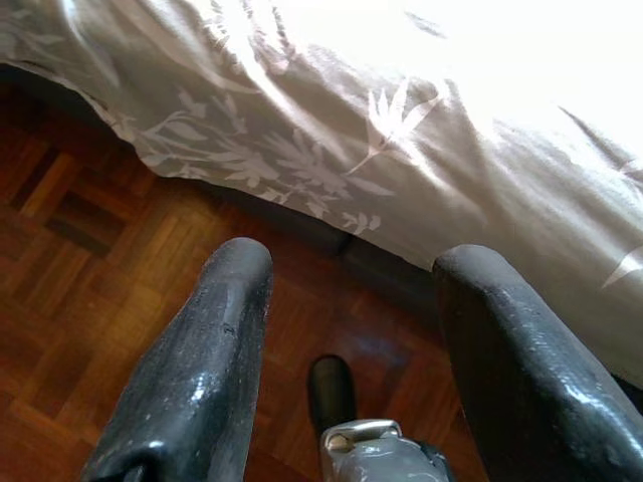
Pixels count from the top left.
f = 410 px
Which would the camera see as farther away: the wooden floor @ (x=89, y=241) or pixel (x=263, y=316)? Answer: I think the wooden floor @ (x=89, y=241).
